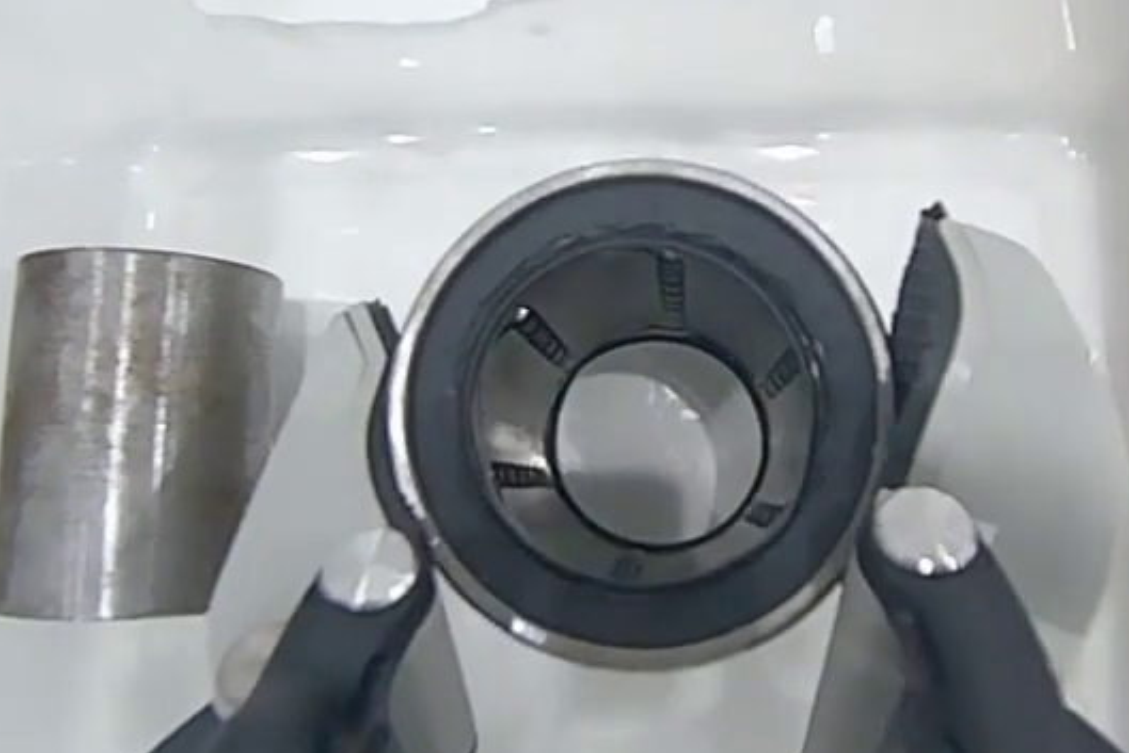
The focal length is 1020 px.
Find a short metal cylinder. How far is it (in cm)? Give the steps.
Pixel: (133, 438)
Endpoints: (118, 617), (152, 250)
Size in the image = sqrt((152 - 118)**2 + (617 - 250)**2) = 369 px
Actual size ~ 5.0 cm
Depth = focal length * actual size / size in the image = 1020 * 5.0 / 369 = 13.8 cm
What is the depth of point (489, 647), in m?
0.166
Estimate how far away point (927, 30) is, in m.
0.148
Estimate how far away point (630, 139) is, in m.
0.177
